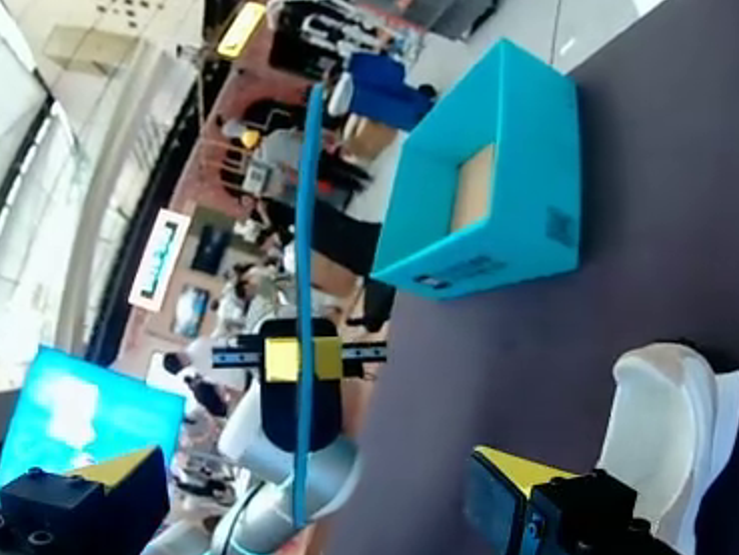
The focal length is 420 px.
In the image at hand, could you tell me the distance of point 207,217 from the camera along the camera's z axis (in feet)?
22.69

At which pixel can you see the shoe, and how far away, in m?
[663, 407], 0.223 m

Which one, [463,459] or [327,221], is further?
[327,221]

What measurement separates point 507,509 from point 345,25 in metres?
5.80

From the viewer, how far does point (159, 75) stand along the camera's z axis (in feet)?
18.76

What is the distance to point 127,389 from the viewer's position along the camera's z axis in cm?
131.2

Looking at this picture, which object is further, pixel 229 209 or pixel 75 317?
pixel 229 209

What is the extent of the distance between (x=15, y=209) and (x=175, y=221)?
2860 millimetres

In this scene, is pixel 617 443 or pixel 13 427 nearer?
pixel 617 443

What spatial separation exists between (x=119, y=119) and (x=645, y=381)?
704.9cm

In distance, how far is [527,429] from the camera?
0.46m

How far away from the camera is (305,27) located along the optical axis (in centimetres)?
482.0

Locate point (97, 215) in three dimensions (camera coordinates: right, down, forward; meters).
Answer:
(-4.083, -1.008, 5.401)

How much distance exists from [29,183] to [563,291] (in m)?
6.65

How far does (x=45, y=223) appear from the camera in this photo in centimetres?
479.0

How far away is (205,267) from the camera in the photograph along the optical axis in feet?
22.29

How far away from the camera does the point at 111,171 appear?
5.45 metres

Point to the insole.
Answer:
[309, 207]

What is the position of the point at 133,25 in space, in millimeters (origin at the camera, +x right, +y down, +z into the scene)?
(-3619, -4167, 5120)
